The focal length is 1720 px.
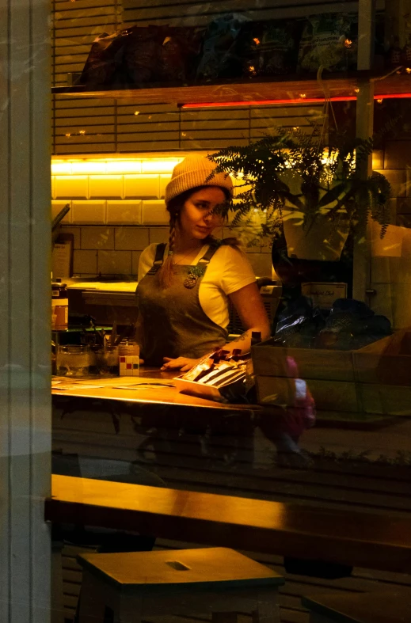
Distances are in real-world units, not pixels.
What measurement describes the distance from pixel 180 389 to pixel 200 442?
21 centimetres

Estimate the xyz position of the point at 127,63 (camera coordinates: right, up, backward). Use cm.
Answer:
(-20, 65, -447)

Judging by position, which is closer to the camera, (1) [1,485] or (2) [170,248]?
(1) [1,485]

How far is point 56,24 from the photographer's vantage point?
11.5ft

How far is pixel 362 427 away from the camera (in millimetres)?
3688

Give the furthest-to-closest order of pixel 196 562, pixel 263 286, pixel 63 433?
pixel 263 286, pixel 63 433, pixel 196 562

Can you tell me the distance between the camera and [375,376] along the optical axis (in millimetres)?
3684

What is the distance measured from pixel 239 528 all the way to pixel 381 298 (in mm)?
1719

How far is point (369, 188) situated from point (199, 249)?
40.4 inches

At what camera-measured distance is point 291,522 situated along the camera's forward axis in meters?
2.45

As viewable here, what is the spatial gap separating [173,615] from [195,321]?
2006 mm

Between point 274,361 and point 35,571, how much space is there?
3.62ft

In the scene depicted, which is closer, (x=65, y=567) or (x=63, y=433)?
(x=65, y=567)

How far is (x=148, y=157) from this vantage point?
4993 mm

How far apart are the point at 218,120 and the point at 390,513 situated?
5.11 ft

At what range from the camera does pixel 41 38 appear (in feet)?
9.66

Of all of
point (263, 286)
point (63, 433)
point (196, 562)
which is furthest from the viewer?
point (263, 286)

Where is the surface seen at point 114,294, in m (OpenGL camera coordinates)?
(-0.25, 0.05, -4.71)

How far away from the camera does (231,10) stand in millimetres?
4235

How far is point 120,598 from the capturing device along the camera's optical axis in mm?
2741

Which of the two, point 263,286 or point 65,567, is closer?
point 65,567

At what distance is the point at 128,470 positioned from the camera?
3.92 m

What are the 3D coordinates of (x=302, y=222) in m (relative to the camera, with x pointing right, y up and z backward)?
(0.23, 0.21, -4.08)
